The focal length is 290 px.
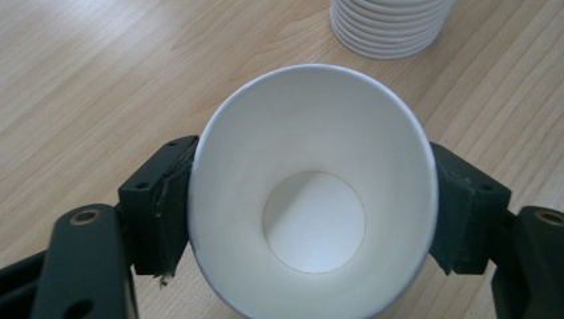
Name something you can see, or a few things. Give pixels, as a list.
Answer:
- white paper cup (313, 200)

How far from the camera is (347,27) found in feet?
0.575

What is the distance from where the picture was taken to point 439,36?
0.606 feet

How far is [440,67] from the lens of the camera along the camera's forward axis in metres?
0.177

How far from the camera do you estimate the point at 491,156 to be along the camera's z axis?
154 mm

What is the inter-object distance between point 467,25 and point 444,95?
5.5 centimetres

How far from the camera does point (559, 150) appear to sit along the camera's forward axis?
151 millimetres

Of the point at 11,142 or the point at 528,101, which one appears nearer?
the point at 528,101

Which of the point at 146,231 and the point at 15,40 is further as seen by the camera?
the point at 15,40

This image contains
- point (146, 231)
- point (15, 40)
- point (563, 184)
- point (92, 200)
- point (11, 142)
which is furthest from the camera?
point (15, 40)

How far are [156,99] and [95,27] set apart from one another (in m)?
0.096

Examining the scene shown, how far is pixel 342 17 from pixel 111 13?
187 mm

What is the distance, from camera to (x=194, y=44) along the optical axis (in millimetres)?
209

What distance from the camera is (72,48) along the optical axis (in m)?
0.224

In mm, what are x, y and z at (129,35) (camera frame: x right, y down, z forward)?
(-118, -96, 221)

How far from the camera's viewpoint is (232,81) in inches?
7.62

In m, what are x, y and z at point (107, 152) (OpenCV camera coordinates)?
(-0.114, -0.005, 0.187)

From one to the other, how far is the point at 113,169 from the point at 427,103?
0.646 ft
